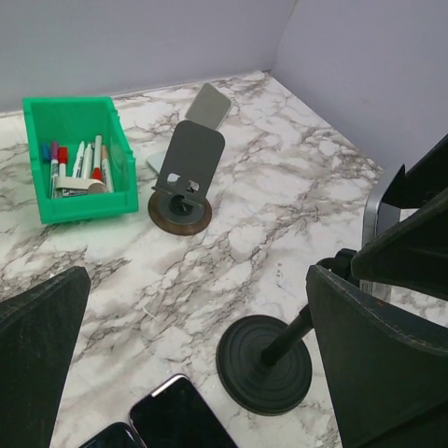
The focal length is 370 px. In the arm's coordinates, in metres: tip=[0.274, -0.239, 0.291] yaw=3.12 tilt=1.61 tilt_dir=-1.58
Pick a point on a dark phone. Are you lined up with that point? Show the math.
Dark phone: pixel (119, 434)
Where the gripper would land if lowered vertically: (140, 432)
Offset right in the picture ≈ -0.020 m
Offset up in the picture ≈ -0.003 m
Picture right, in the arm's axes = (cos(yaw), sin(yaw)) = (cos(3.12), sin(3.12)) = (-1.000, 0.022)
Picture up, in the arm's axes = (-sin(yaw), cos(yaw)) = (-0.022, -1.000)
Move = offset right × picture right + offset up × picture up = -0.020 × (-1.000, 0.022) + (-0.003) × (-0.022, -1.000) = (0.020, 0.003) m
New position = tip + move = (0.274, -0.239) + (0.020, 0.003) = (0.294, -0.236) m
Length of the move = √(0.020² + 0.003²) = 0.02022 m
Lined up (within 0.02 m)? 0.02022 ≥ 0.02, so no
